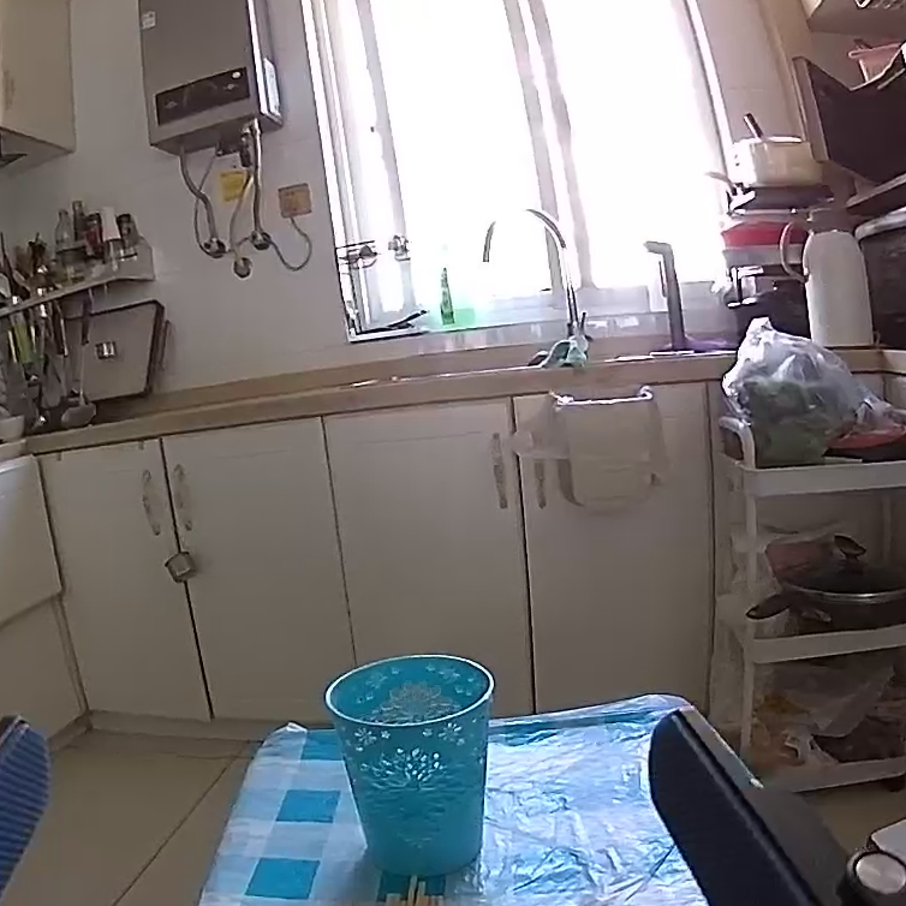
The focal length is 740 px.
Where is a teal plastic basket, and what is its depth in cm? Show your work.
Pixel: (425, 767)
Endpoints: (346, 766), (486, 766)
Span in pixels = 486 − 346 = 140 px
True span ≈ 11.0 cm
Depth = focal length × true span ÷ span in pixels = 740 × 11.0 ÷ 140 = 58.1 cm
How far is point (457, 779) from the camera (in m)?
0.547
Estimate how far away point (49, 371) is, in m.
2.051
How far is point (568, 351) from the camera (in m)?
1.355
